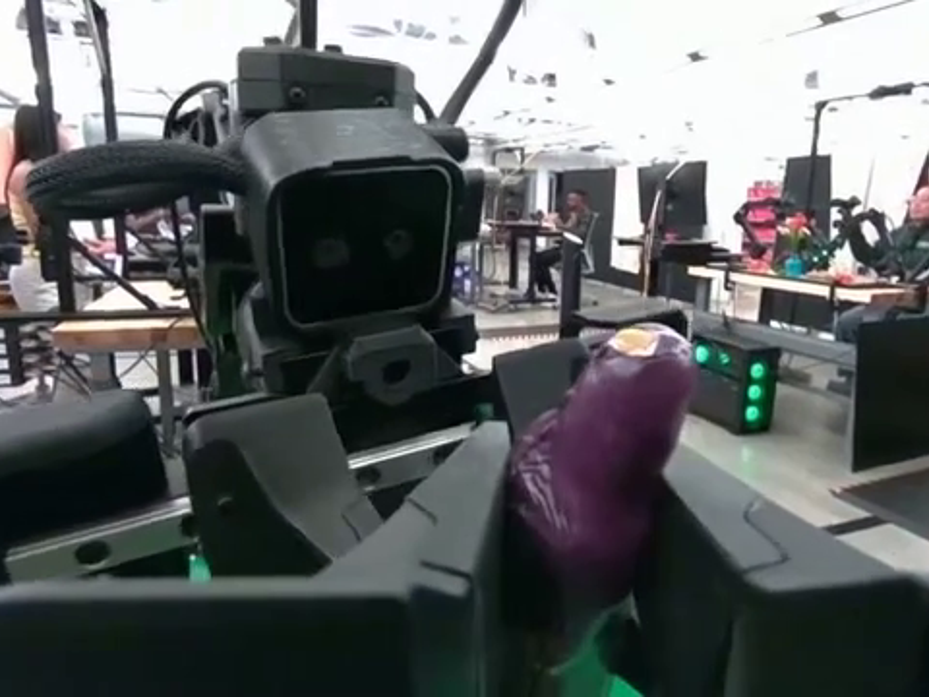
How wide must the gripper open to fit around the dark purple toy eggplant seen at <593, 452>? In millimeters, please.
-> 21 mm
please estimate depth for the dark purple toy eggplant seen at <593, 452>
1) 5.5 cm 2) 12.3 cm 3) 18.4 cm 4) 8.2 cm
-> 4) 8.2 cm
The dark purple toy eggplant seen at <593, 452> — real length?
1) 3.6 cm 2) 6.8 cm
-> 1) 3.6 cm
